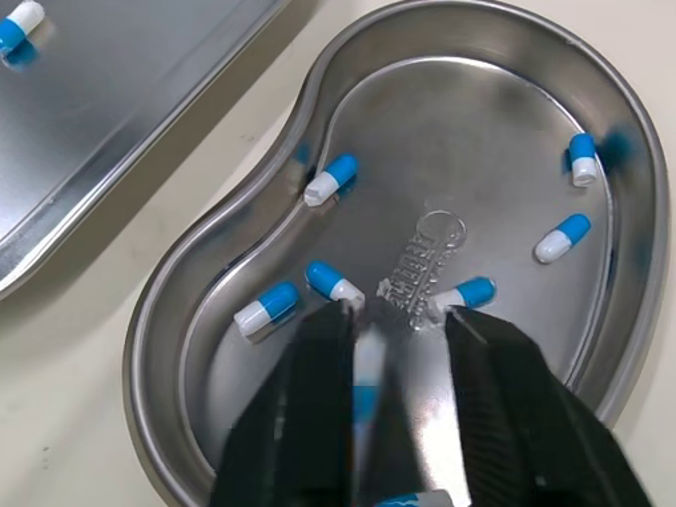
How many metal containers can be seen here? There are two metal containers.
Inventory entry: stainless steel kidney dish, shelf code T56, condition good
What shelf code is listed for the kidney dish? Shelf code T56
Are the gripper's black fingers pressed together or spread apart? They are spread apart, with a gap between them.
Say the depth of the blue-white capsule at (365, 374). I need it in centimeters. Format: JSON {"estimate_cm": 14.1}
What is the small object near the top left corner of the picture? It's a two-coloured pill capsule, half blue and half white.
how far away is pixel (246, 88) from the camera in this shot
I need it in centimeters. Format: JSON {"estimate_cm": 18.3}
